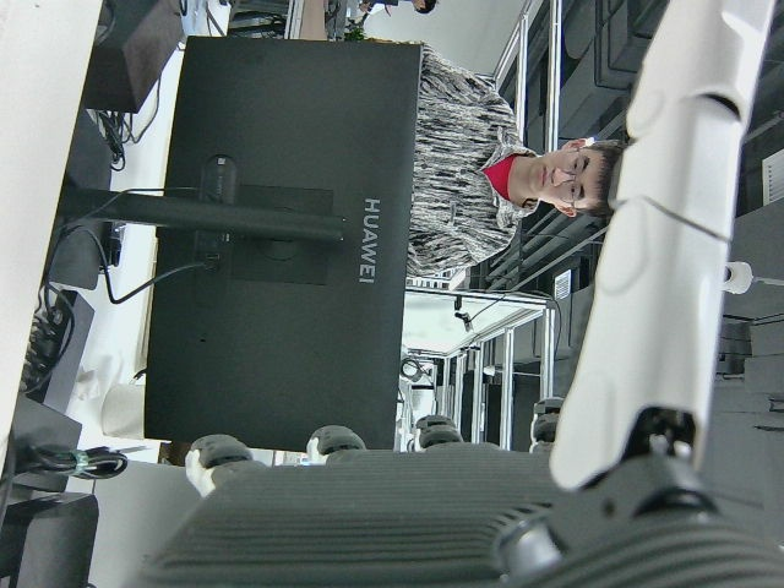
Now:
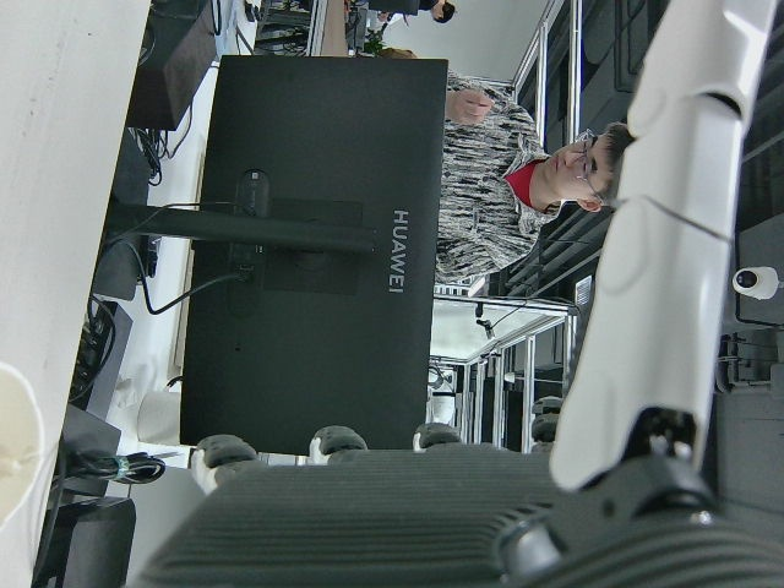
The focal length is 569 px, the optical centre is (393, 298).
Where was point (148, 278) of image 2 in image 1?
[111, 267]
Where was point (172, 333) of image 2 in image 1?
[139, 325]
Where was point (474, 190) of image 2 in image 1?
[451, 183]
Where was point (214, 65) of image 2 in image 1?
[181, 47]
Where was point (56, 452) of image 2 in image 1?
[6, 447]
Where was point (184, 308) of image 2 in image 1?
[149, 298]
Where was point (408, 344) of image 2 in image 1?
[380, 336]
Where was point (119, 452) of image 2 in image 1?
[79, 447]
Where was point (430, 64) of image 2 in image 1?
[405, 49]
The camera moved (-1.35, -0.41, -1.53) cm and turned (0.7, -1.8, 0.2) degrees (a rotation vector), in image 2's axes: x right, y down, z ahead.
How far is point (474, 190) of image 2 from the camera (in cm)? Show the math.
In image 1: (451, 183)
Lens distortion: small
Without the rotation = (451, 183) rotated by (-0.7, 1.8, -0.2) degrees = (469, 190)
Disparity in x = 469 - 474 = -5 px, too small to triangulate
Depth by eye ≈ 152.6 cm
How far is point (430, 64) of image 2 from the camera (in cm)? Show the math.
In image 1: (405, 49)
Lens distortion: small
Without the rotation = (405, 49) rotated by (-0.7, 1.8, -0.2) degrees = (422, 57)
Disparity in x = 422 - 430 = -8 px, too small to triangulate
Depth by eye ≈ 75.3 cm
